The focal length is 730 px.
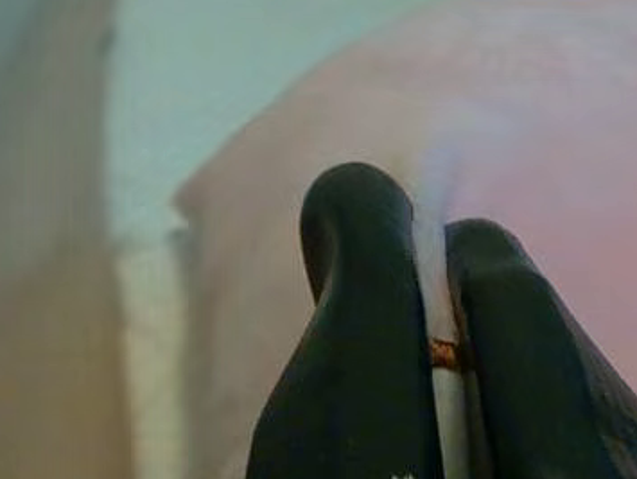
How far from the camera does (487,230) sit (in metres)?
0.096

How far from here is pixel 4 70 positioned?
417mm

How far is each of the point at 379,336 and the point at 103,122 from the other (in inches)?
18.17

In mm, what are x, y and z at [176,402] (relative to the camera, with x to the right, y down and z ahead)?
(-57, 66, 309)

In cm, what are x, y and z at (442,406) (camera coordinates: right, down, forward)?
(1.2, 1.6, 7.2)

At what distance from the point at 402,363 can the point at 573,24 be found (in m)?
0.207

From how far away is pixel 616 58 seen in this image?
22.0 cm

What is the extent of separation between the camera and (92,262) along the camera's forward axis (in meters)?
0.370

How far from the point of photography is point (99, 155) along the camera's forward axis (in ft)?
1.506

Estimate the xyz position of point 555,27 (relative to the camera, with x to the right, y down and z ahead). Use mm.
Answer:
(80, -71, 237)

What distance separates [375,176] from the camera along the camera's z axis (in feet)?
0.321

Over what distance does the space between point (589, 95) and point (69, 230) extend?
268 mm

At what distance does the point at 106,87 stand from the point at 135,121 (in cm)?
5.8

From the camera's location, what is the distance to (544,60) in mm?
219

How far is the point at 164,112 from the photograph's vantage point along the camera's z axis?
1.732ft

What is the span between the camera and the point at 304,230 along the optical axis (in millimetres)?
98

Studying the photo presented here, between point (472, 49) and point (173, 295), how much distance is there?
0.662 feet
